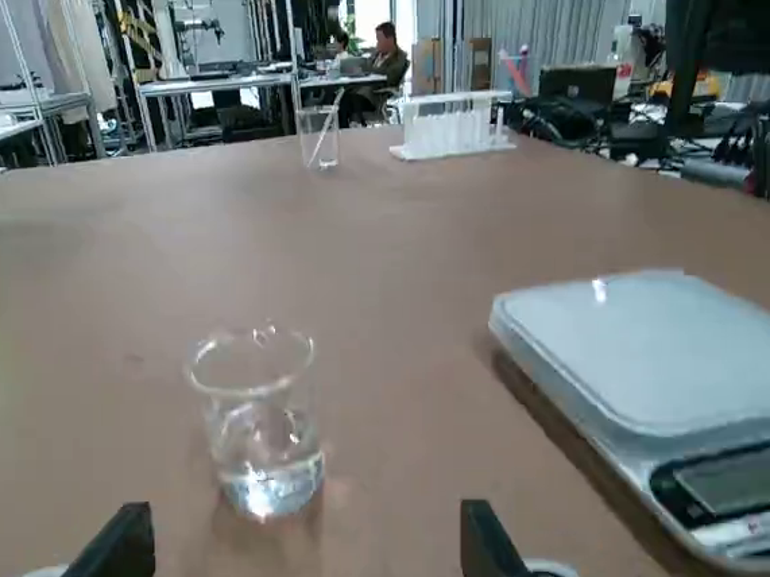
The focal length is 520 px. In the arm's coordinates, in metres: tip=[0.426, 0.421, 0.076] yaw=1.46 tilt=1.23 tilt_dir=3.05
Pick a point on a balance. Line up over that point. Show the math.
Balance: at (652, 359)
Where the gripper would land: below the picture
Error right in the picture ≈ 0.167 m
Error up in the picture ≈ 0.115 m
Picture right, in the arm's axes = (cos(yaw), sin(yaw)) = (cos(1.46), sin(1.46)) = (0.111, 0.994)
Picture up, in the arm's axes = (-sin(yaw), cos(yaw)) = (-0.994, 0.111)
Move = error right × picture right + error up × picture up = 0.167 × (0.111, 0.994) + 0.115 × (-0.994, 0.111) = (-0.096, 0.179) m
New position = tip + move = (0.426, 0.421) + (-0.096, 0.179) = (0.330, 0.600) m
Distance to move = √((-0.096)² + 0.179²) = 0.203 m
Lined up already (within 0.02 m)? 0.203 ≥ 0.02, so no
